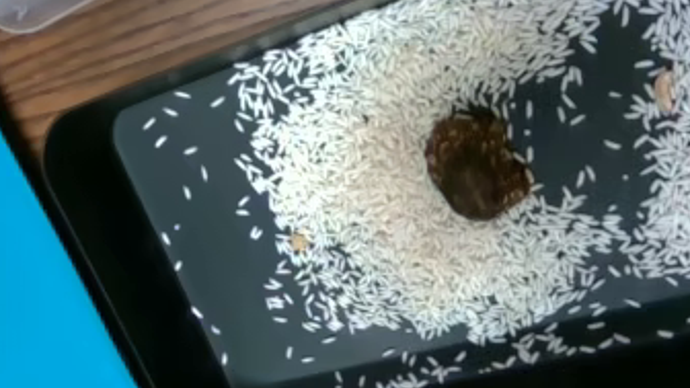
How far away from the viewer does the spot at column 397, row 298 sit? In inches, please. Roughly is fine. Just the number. 12
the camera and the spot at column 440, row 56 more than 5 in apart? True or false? true
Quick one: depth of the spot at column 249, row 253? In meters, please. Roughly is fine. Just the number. 0.30
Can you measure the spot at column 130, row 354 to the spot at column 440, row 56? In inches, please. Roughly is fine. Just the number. 8
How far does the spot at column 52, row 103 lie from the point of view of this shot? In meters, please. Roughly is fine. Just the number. 0.29
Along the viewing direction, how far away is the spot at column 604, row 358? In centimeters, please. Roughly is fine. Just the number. 29
